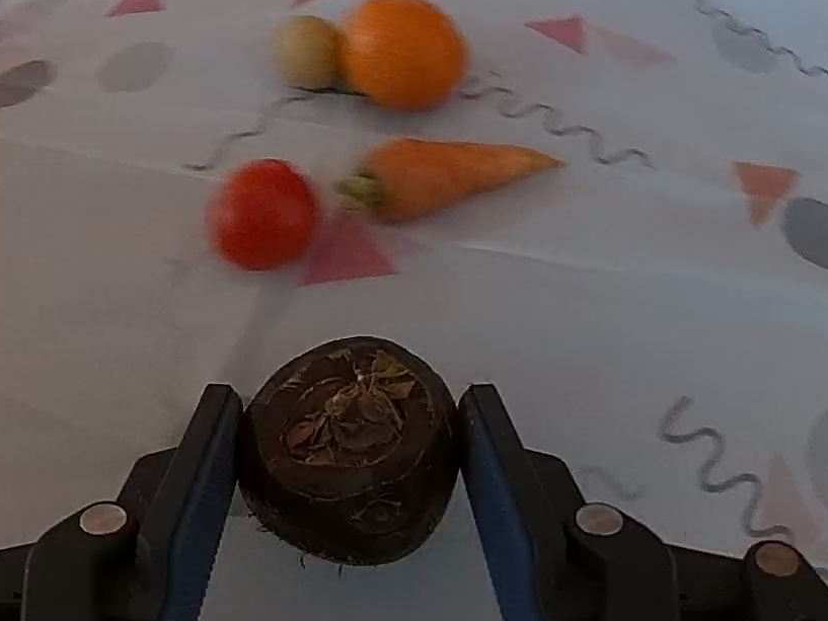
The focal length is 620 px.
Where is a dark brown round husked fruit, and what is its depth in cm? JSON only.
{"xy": [348, 444], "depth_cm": 10.5}
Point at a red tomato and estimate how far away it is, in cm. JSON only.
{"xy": [262, 210], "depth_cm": 15.8}
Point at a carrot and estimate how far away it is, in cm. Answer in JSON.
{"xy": [409, 178], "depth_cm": 16.6}
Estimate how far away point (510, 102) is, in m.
0.198
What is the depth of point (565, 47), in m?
0.210
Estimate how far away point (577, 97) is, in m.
0.196
